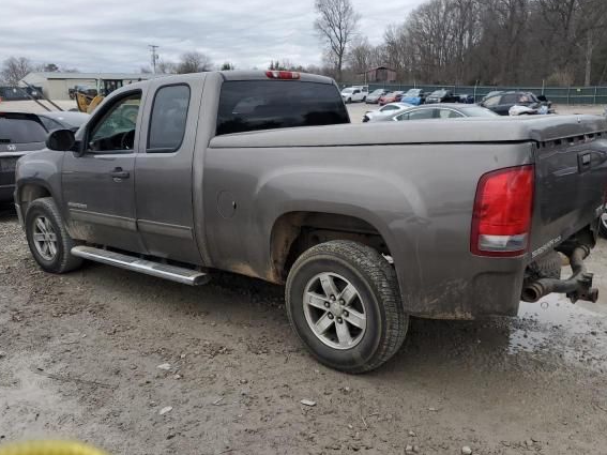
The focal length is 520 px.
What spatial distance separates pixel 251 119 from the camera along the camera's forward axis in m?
3.93

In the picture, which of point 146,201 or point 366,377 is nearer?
point 366,377

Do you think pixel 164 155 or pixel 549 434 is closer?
pixel 549 434

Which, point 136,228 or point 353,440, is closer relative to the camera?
point 353,440

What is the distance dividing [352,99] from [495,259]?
183 feet

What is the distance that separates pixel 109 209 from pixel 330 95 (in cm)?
218

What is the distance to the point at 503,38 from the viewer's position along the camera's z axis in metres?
70.4

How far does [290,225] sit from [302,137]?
596mm

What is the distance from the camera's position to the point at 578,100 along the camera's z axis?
47597mm

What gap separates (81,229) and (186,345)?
1.81 meters

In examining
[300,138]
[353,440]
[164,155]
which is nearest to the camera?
[353,440]

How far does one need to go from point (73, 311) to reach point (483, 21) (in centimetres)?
8116

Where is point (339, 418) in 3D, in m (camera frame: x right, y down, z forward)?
(0.20, 1.04, 2.83)

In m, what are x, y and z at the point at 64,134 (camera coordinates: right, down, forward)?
(-2.09, -0.82, 4.50)

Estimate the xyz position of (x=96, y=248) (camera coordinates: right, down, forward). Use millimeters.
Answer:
(-1915, 197, 4784)

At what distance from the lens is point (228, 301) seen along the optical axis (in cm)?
450

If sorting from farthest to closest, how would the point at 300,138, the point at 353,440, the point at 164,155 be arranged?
the point at 164,155
the point at 300,138
the point at 353,440

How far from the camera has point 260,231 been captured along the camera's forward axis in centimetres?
337

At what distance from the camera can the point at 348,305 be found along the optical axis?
10.3 feet

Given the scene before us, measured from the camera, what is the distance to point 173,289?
4783 millimetres

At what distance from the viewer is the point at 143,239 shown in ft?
13.8

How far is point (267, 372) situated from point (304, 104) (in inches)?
88.7

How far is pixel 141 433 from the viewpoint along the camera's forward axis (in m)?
2.74
